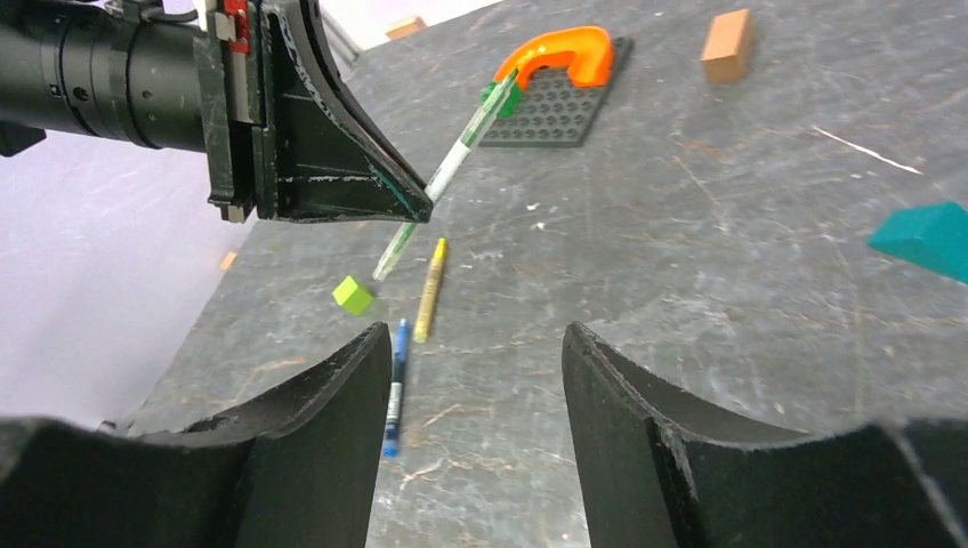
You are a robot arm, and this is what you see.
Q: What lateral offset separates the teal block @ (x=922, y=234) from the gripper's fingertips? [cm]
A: 21.6 centimetres to the right
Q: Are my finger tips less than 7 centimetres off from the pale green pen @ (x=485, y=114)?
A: no
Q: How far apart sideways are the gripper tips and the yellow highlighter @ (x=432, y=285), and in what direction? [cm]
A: 4.2 centimetres to the left
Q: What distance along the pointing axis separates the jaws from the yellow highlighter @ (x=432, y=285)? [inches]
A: 7.4 inches
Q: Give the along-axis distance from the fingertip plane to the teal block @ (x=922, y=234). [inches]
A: 3.3 inches
